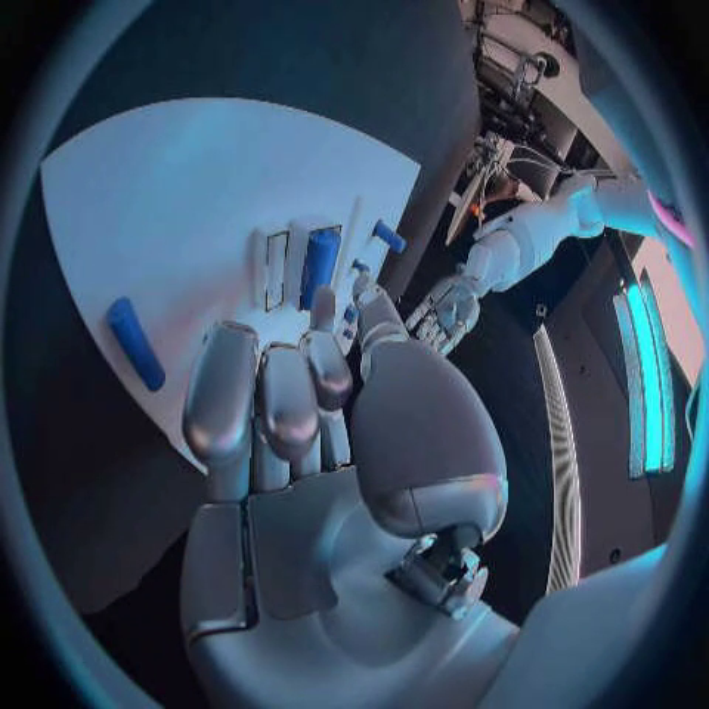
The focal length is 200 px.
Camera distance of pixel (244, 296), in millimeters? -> 139mm
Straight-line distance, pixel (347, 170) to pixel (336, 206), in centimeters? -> 2.9cm
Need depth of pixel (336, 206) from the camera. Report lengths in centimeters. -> 16.6cm
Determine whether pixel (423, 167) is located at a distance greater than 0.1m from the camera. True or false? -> True
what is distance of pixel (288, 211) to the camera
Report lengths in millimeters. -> 129mm
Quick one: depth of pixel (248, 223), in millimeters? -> 108mm
